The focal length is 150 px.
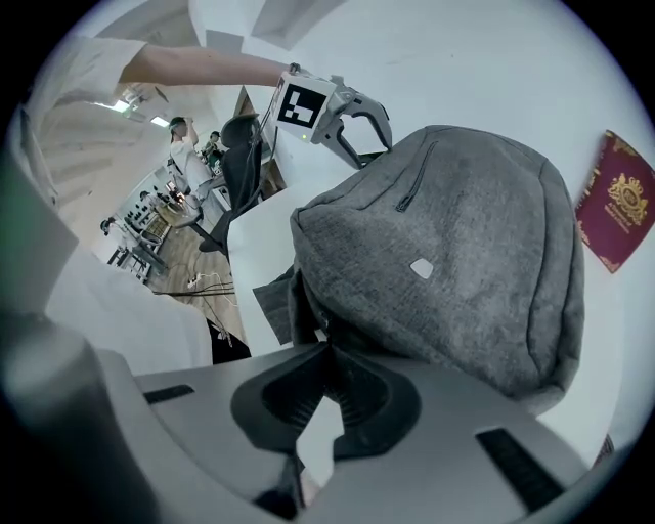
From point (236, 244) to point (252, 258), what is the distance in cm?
8.6

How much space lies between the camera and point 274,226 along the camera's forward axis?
0.965 feet

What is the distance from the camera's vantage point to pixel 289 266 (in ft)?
0.70

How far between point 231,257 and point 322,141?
0.27 metres

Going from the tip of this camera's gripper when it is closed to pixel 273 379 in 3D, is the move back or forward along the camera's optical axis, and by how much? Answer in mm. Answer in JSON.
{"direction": "back", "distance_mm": 52}

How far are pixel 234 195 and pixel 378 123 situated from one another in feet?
3.18

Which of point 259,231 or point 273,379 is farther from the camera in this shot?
point 259,231

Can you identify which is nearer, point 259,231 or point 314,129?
point 314,129

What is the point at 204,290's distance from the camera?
1.46 metres

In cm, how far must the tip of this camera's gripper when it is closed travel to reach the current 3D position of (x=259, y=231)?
26.5

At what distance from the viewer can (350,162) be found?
258 mm

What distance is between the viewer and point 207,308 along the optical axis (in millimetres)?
1301

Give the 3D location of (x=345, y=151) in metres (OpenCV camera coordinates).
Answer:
(0.029, -0.200, 0.240)

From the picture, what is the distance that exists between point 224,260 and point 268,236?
1722 mm

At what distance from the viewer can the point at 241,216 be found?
0.39 metres

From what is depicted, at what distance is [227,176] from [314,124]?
0.89 meters

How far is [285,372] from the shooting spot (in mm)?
61

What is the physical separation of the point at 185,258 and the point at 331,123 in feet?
9.75

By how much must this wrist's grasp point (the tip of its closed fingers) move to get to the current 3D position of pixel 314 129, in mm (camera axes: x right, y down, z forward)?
(-14, -246, 75)

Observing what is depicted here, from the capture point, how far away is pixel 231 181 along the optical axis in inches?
30.94

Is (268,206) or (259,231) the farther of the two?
(268,206)

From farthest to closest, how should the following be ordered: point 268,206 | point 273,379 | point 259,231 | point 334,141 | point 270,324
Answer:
point 268,206, point 259,231, point 334,141, point 270,324, point 273,379

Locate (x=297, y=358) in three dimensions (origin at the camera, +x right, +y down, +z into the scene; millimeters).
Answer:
(-17, 52, 75)

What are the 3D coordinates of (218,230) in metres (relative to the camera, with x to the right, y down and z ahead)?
(-0.839, -0.247, 1.014)

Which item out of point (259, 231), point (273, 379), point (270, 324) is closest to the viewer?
point (273, 379)

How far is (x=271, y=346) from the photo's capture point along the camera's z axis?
151mm
